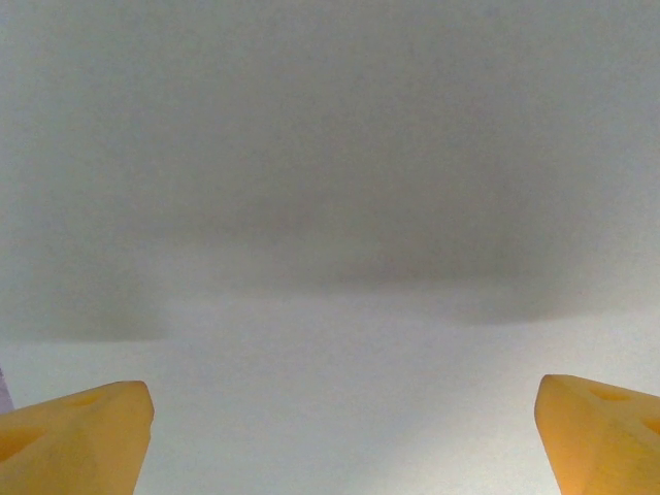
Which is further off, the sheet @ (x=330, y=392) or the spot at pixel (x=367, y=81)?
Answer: sheet @ (x=330, y=392)
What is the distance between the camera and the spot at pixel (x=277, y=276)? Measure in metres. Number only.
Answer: 0.103
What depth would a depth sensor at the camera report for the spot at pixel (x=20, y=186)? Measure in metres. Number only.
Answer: 0.094
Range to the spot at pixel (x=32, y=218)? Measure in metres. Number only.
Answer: 0.096
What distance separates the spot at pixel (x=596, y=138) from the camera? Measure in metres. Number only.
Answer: 0.092
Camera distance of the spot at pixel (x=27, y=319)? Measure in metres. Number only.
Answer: 0.106
